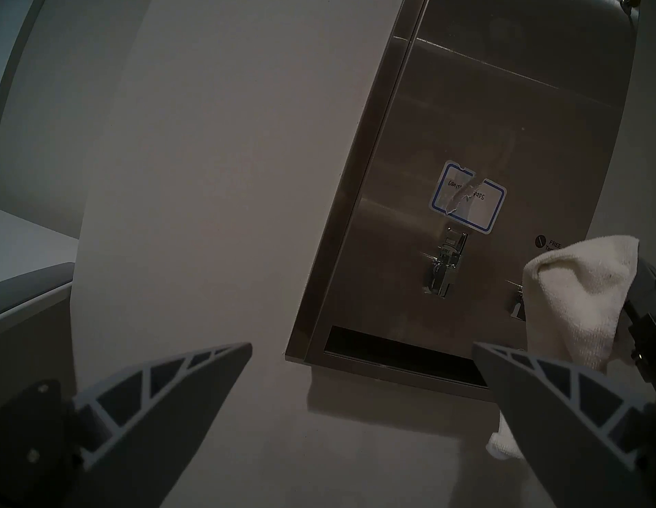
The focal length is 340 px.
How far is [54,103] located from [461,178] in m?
0.776

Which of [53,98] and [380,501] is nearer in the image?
[380,501]

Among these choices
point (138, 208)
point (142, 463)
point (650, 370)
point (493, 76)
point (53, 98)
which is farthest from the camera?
point (53, 98)

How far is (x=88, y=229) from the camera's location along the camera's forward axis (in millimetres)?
391

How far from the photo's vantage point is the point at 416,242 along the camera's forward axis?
1.203ft

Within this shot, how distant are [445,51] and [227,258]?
34.2 centimetres

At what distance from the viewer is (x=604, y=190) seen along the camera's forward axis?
42.1 centimetres

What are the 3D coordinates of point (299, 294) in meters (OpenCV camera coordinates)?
(-0.036, 0.051, 0.416)

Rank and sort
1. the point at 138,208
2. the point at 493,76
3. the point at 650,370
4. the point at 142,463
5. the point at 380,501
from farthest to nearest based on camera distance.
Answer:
the point at 380,501 → the point at 138,208 → the point at 493,76 → the point at 650,370 → the point at 142,463

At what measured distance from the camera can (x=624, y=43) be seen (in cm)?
33.9

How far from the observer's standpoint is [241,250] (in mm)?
404

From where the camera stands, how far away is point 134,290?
15.93 inches

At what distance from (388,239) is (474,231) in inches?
4.05

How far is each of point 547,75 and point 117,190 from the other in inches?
20.77

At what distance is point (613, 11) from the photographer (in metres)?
0.331

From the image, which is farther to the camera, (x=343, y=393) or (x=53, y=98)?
(x=53, y=98)

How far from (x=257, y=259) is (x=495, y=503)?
561 mm

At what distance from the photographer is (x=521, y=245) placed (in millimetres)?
376

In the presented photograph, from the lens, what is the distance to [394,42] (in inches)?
13.57

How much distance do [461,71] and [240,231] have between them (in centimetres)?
30.9

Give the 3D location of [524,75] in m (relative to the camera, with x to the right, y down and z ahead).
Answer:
(0.224, -0.208, 0.341)

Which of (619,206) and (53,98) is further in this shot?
(53,98)

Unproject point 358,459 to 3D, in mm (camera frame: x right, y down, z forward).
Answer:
(40, 294, 450)
